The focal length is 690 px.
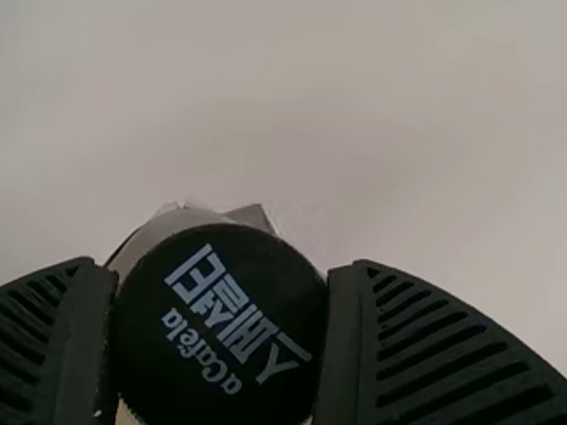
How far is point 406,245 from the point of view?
14.20 inches

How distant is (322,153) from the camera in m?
0.376

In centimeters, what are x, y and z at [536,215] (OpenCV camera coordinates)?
(14.1, 0.2, 38.4)

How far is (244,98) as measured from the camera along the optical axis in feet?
1.255

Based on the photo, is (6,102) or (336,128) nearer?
(6,102)

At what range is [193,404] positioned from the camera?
111 millimetres

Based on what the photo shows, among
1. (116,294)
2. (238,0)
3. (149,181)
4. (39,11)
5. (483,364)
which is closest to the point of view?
(483,364)

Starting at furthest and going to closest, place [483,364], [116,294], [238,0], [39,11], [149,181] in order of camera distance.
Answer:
[238,0], [39,11], [149,181], [116,294], [483,364]

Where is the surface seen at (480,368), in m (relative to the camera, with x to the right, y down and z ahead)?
(0.027, 0.021, 0.092)

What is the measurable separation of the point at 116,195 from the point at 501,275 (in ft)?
0.673

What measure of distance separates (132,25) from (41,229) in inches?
5.31

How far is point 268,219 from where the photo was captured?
0.353 meters

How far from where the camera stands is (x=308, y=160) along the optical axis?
1.221ft

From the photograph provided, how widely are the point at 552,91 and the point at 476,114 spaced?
5.8cm

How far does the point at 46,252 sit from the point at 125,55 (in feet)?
0.407

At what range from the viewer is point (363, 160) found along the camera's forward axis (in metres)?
0.379

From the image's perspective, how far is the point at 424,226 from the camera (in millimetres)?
368

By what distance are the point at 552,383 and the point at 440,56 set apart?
0.359 metres

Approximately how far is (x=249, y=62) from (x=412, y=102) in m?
0.098

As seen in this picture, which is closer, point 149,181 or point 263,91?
point 149,181

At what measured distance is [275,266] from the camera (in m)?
0.117

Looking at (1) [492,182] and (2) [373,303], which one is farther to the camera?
(1) [492,182]

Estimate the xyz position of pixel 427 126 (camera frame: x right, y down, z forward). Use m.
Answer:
(0.083, -0.050, 0.397)
